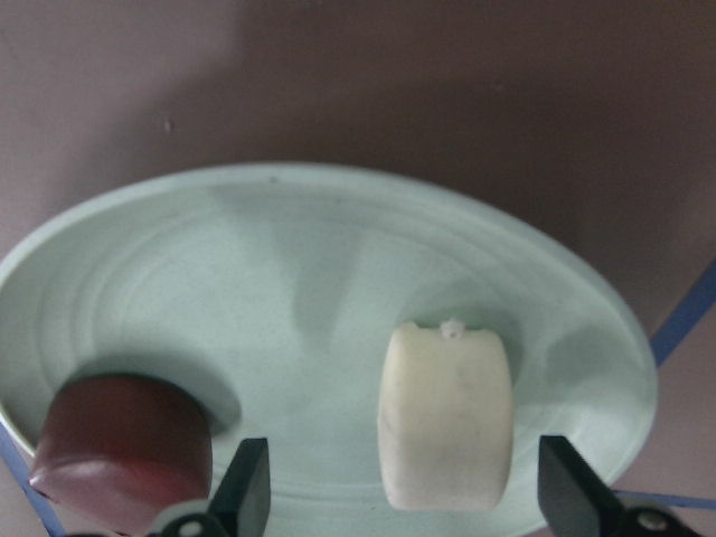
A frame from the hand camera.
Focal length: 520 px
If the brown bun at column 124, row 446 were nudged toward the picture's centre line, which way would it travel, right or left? Right.
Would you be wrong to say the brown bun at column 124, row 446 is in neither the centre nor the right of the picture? No.
